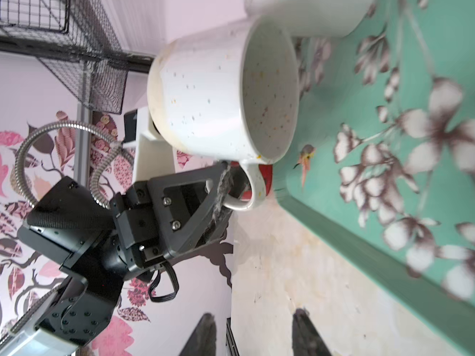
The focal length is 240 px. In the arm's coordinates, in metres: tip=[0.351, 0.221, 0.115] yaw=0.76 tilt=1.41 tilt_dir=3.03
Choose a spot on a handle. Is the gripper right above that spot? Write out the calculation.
Handle: at (234, 204)
Spot straight below the gripper: (448, 322)
Error right in the image ~ -0.082 m
Error up in the image ~ 0.075 m
Image right, in the arm's axes = (cos(yaw), sin(yaw)) = (cos(0.76), sin(0.76)) = (0.725, 0.689)
Image up, in the arm's axes = (-sin(yaw), cos(yaw)) = (-0.689, 0.725)
Move = error right * image right + error up * image up = -0.082 * (0.725, 0.689) + 0.075 * (-0.689, 0.725) = (-0.111, -0.002) m
Goal = tip + move = (0.351, 0.221) + (-0.111, -0.002) = (0.240, 0.219) m
Length of the move = sqrt((-0.111)**2 + (-0.002)**2) = 0.111 m
Lined up (within 0.02 m)? 0.111 >= 0.02, so no
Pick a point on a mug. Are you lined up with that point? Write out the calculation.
Mug: at (222, 82)
Spot straight below the gripper: (448, 322)
Error right in the image ~ -0.008 m
Error up in the image ~ 0.119 m
Image right, in the arm's axes = (cos(yaw), sin(yaw)) = (cos(0.76), sin(0.76)) = (0.725, 0.689)
Image up, in the arm's axes = (-sin(yaw), cos(yaw)) = (-0.689, 0.725)
Move = error right * image right + error up * image up = -0.008 * (0.725, 0.689) + 0.119 * (-0.689, 0.725) = (-0.088, 0.081) m
Goal = tip + move = (0.351, 0.221) + (-0.088, 0.081) = (0.263, 0.302) m
Length of the move = sqrt((-0.088)**2 + 0.081**2) = 0.120 m
Lined up (within 0.02 m)? 0.120 >= 0.02, so no
